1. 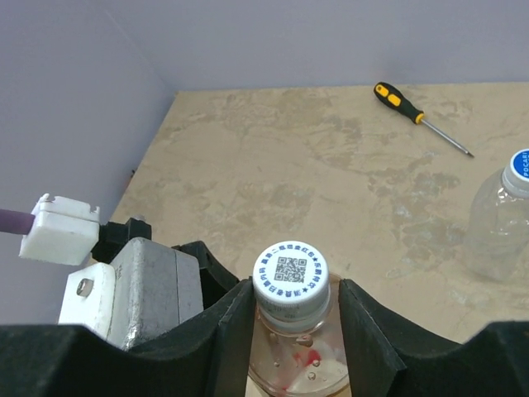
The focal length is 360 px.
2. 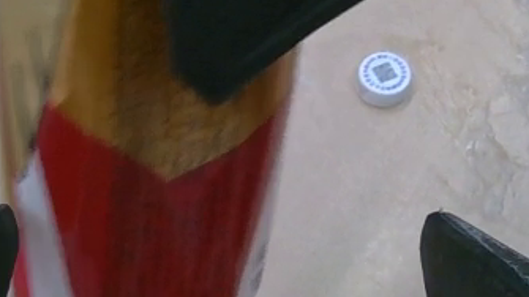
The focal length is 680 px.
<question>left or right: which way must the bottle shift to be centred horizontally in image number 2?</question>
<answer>right</answer>
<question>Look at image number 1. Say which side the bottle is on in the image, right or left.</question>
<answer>right</answer>
